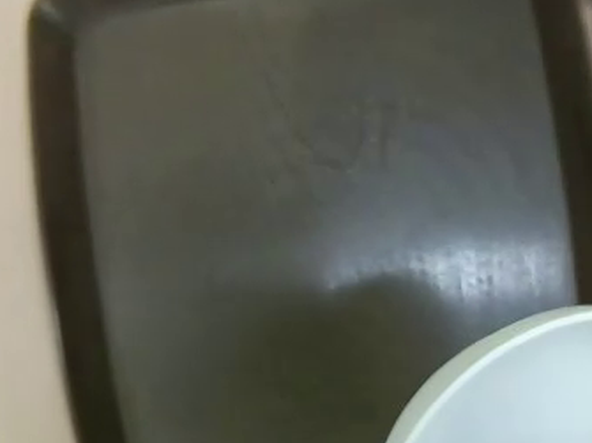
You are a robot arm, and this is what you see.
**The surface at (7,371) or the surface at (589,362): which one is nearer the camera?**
The closer one is the surface at (589,362).

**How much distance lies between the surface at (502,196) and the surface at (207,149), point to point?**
~16 cm

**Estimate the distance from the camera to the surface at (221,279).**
Depth: 32 cm.

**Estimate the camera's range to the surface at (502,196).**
Its depth is about 33 cm.

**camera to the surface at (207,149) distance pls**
It's 32 cm away.

